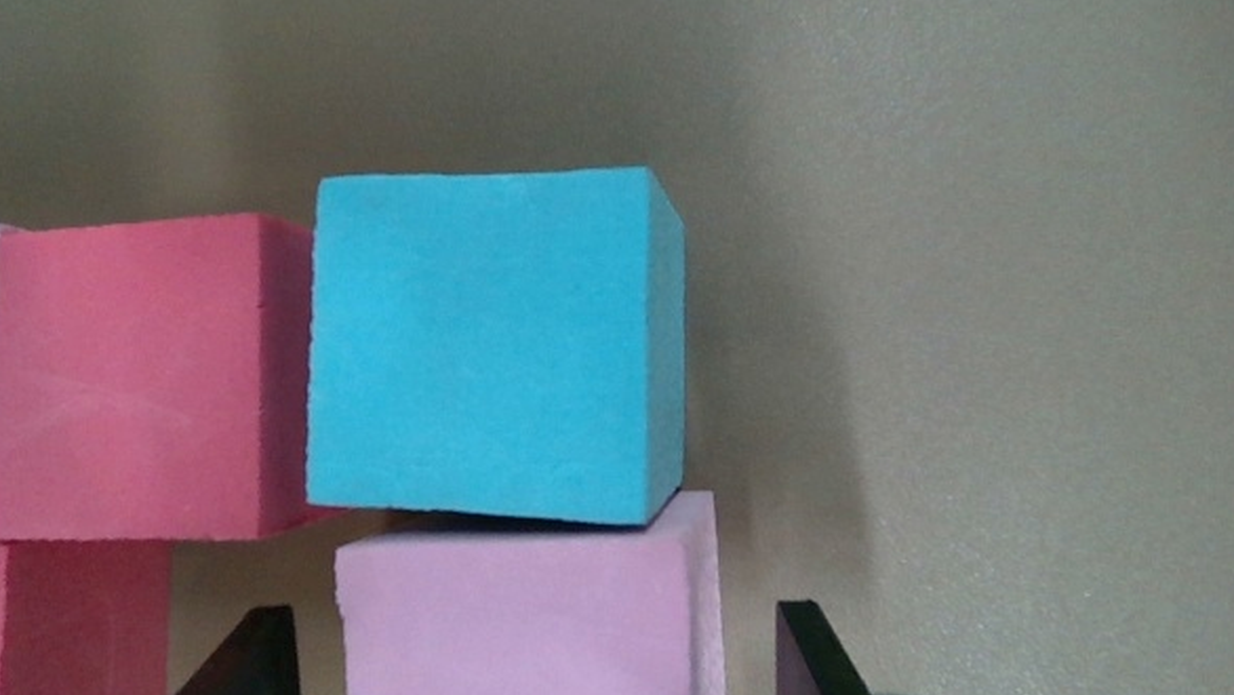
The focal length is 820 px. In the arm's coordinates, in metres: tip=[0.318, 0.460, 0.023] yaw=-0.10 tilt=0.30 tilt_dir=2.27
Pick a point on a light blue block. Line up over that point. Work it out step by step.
Light blue block: pixel (500, 314)
Where the gripper would land: (538, 615)
Error right in the picture: about 0.003 m
Error up in the picture: about 0.058 m
Picture right, in the arm's axes = (cos(yaw), sin(yaw)) = (cos(-0.10), sin(-0.10)) = (0.995, -0.100)
Picture up, in the arm's axes = (-sin(yaw), cos(yaw)) = (0.100, 0.995)
Move = error right * picture right + error up * picture up = 0.003 * (0.995, -0.100) + 0.058 * (0.100, 0.995) = (0.009, 0.057) m
Target = tip + move = (0.318, 0.460) + (0.009, 0.057) = (0.327, 0.517) m
Distance to move = sqrt(0.009^2 + 0.057^2) = 0.058 m
Lined up before moving (within 0.02 m)? 0.058 >= 0.02, so no
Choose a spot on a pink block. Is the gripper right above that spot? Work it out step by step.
Pink block: pixel (150, 342)
Where the gripper would land: (538, 615)
Error right in the picture: about -0.064 m
Error up in the picture: about 0.055 m
Picture right, in the arm's axes = (cos(yaw), sin(yaw)) = (cos(-0.10), sin(-0.10)) = (0.995, -0.100)
Picture up, in the arm's axes = (-sin(yaw), cos(yaw)) = (0.100, 0.995)
Move = error right * picture right + error up * picture up = -0.064 * (0.995, -0.100) + 0.055 * (0.100, 0.995) = (-0.058, 0.061) m
Target = tip + move = (0.318, 0.460) + (-0.058, 0.061) = (0.260, 0.521) m
Distance to move = sqrt((-0.058)^2 + 0.061^2) = 0.084 m
Lined up (within 0.02 m)? 0.084 >= 0.02, so no
